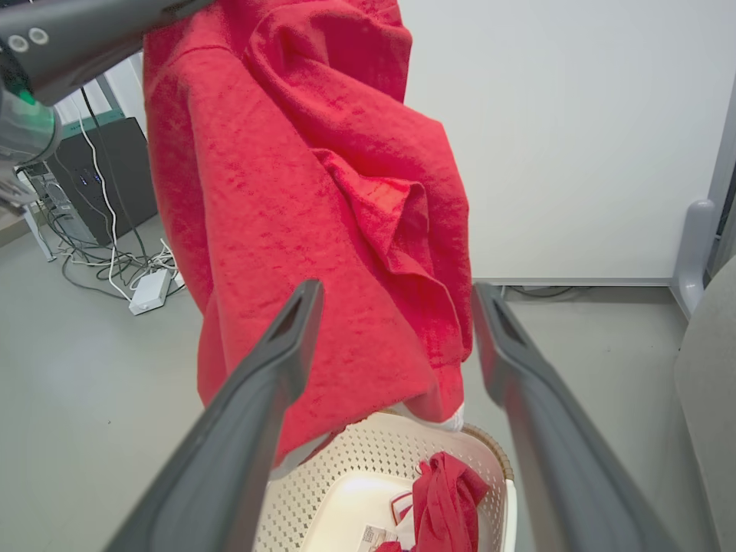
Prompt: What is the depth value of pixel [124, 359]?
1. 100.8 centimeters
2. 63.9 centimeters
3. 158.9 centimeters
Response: 1. 100.8 centimeters

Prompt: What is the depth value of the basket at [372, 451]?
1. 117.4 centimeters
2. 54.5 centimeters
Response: 2. 54.5 centimeters

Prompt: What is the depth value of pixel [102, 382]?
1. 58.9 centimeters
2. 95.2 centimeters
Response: 2. 95.2 centimeters

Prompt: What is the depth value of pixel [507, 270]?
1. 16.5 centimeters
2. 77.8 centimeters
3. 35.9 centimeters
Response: 2. 77.8 centimeters

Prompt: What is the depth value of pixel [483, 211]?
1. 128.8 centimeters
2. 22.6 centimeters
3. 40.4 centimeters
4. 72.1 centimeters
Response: 4. 72.1 centimeters

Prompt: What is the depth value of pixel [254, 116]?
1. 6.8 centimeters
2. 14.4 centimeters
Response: 2. 14.4 centimeters

